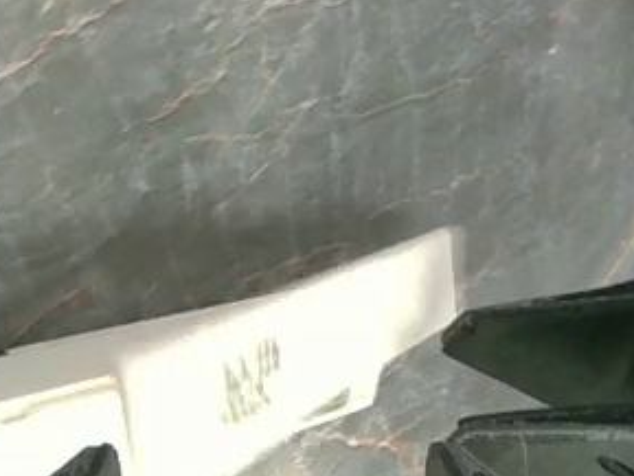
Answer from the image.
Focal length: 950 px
Please compare the remote control at column 108, row 404 and pixel column 248, row 202 and say which is nearer to the camera.
remote control at column 108, row 404
Taking 40cm as the threshold, is pixel column 62, row 306 beyond it from the camera? Answer yes or no.
No
From where this photo was taken, how far away is pixel column 71, row 400, in centimetres? Leave out the unit.
17.4
How far is pixel column 84, row 220 from where the picture was taken, in centimetres? Leave out the unit.
19.3
What's the depth of pixel column 189, row 356 in this frame, in centimetres? Leave out the unit.
19.7
What is the depth value of pixel column 288, row 316, in centimetres? Leave out the unit.
21.9
From pixel column 189, row 165, how far is the remote control at column 108, row 404, in centimetres? Leave out the unit.
5.7
What depth does the camera see pixel column 189, row 165 at, in centimetres? Leave out the unit.
21.0
